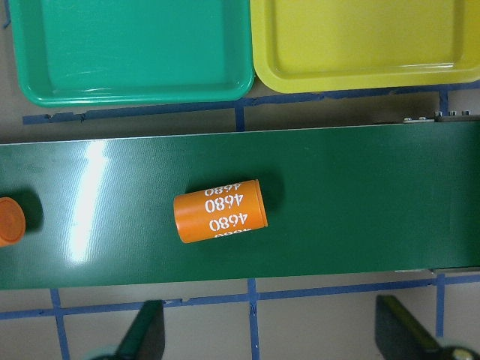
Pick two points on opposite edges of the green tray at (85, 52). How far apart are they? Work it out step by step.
True span ≈ 24.9 cm
Opposite edges: (16, 53), (250, 53)
Span in pixels = 250 − 16 = 234 px
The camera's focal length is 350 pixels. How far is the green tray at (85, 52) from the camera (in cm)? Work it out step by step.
Depth = focal length × true span / span in pixels = 350 × 24.9 / 234 = 37.2 cm
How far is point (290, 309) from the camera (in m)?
0.440
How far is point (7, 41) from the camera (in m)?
0.386
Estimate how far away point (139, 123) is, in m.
0.401
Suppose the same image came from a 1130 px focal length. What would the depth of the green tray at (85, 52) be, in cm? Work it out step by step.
Depth = focal length × true span / span in pixels = 1130 × 24.9 / 234 = 120.2 cm
